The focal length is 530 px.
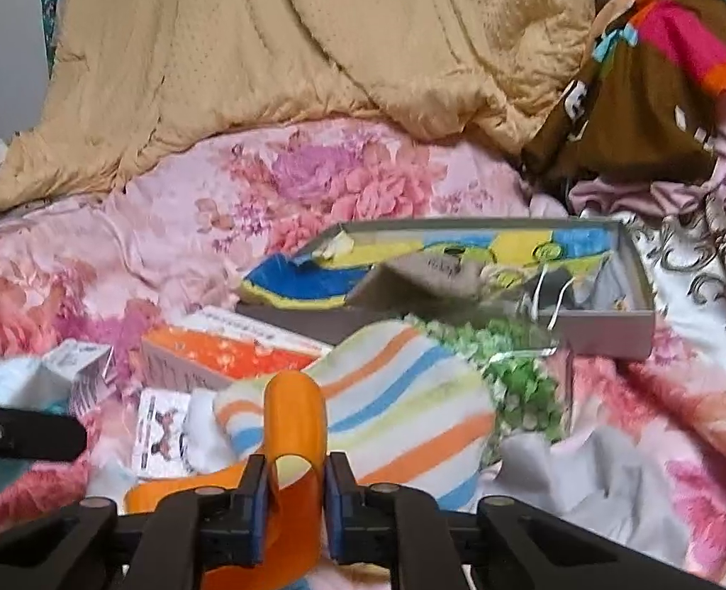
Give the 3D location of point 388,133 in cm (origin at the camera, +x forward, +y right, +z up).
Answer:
(78.8, 4.3, 24.8)

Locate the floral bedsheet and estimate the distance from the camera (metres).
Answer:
(714, 464), 0.243 metres

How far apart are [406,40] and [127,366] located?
79.2 cm

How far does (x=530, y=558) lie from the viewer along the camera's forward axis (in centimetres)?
6.8

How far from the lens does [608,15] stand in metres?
0.66

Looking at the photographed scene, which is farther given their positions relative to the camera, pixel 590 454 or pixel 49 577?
pixel 590 454

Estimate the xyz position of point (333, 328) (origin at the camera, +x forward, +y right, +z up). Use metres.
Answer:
(0.393, -0.022, -0.025)

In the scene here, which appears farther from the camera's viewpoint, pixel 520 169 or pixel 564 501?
pixel 520 169

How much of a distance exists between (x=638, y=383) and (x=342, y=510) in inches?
12.25

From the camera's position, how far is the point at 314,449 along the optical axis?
125 millimetres

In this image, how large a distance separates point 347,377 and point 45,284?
34.9 centimetres

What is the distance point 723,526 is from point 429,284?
23.3 cm

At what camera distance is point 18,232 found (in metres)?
0.54

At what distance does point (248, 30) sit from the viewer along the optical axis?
89.5cm

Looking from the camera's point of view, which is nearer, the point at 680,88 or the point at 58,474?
the point at 58,474

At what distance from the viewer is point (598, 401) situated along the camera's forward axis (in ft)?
1.02

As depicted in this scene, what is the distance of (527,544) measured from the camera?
7.2cm

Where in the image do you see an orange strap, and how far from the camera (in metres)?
(291, 486), 0.119 metres

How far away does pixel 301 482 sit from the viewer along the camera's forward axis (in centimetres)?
12.0
